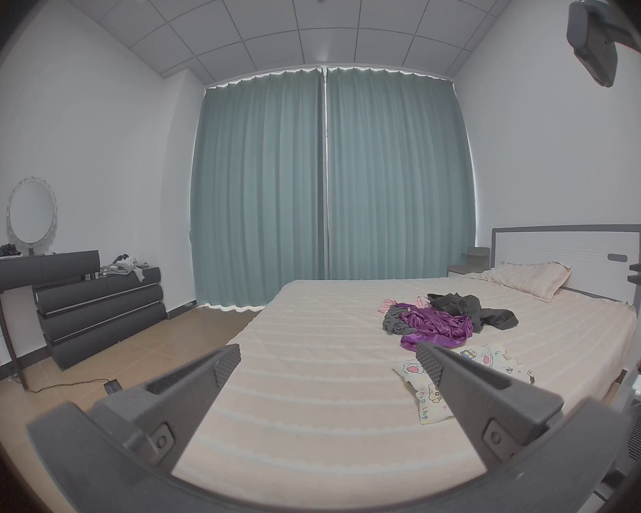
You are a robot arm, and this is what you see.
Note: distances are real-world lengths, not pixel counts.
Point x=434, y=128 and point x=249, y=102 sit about 86.5 inches from each other.
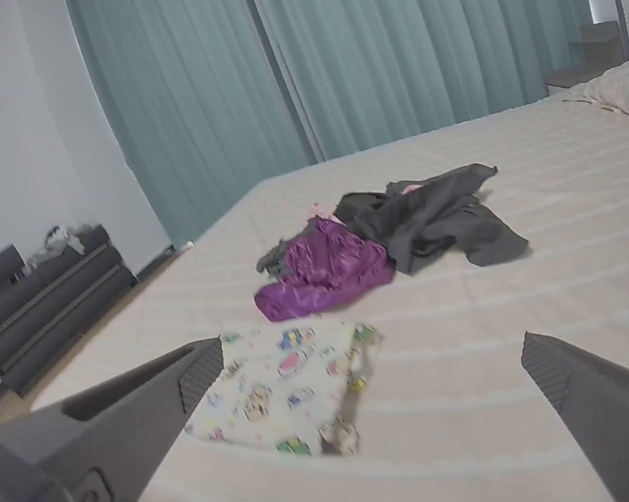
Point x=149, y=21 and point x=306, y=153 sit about 56.6 inches from each other.
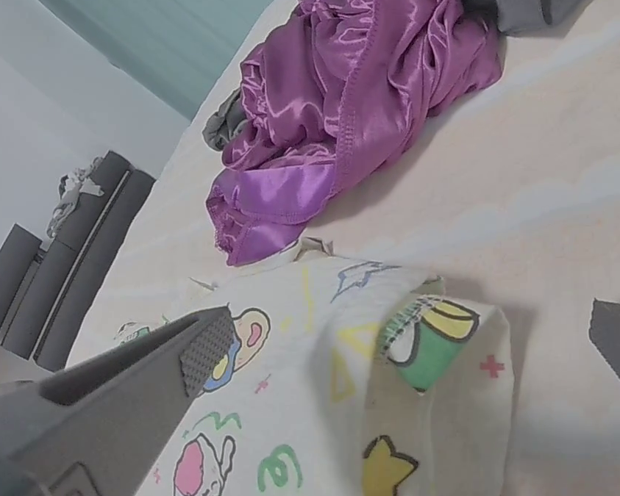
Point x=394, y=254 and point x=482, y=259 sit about 1.9 inches from each other.
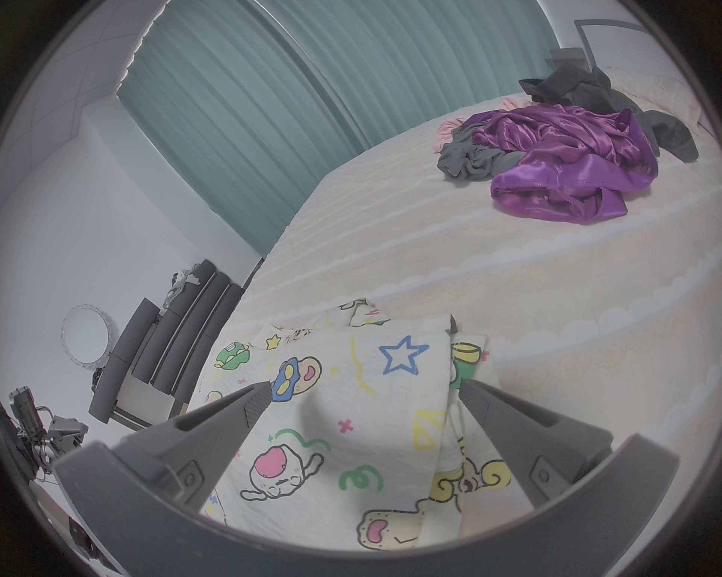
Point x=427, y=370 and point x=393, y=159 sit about 24.5 inches from each other.
